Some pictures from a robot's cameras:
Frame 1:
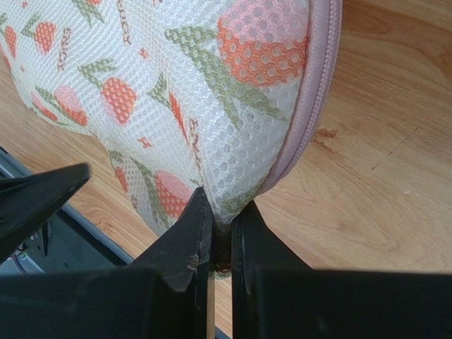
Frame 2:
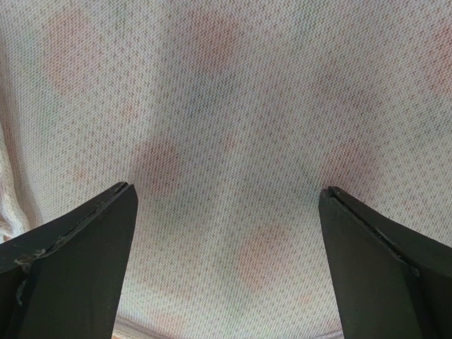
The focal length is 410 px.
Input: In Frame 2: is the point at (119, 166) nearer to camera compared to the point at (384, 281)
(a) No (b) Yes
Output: (a)
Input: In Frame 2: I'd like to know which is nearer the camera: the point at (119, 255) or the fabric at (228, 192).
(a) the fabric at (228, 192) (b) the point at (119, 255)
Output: (b)
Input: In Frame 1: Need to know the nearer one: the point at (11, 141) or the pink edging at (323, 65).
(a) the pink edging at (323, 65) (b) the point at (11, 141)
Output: (a)
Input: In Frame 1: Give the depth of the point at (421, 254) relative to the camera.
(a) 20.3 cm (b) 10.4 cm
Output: (a)
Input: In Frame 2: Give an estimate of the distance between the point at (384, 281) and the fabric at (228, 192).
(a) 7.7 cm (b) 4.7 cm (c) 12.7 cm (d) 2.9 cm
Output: (a)
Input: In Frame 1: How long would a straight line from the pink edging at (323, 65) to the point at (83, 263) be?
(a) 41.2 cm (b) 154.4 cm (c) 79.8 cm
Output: (a)
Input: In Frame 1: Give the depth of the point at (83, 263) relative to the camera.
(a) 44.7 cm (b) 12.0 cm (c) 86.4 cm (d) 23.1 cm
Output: (a)
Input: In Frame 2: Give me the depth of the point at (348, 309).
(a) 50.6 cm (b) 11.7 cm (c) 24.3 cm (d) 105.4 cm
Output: (b)
